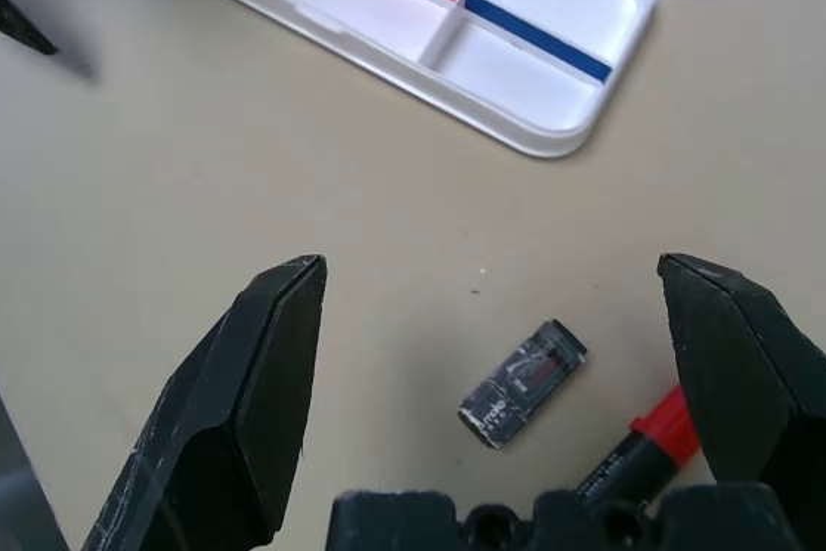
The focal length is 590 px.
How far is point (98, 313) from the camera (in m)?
0.191
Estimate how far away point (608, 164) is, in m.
0.212
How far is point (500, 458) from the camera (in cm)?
18.6
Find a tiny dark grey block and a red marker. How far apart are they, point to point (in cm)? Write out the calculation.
Tiny dark grey block: at (526, 384), depth: about 18.5 cm
Red marker: at (649, 445), depth: about 17.9 cm
Gap across the image: about 4.1 cm
Depth gap = 18.5 - 17.9 = 0.6 cm
Distance = sqrt(gap across the image^2 + depth gap^2) = sqrt(4.1^2 + 0.6^2) = 4.1 cm
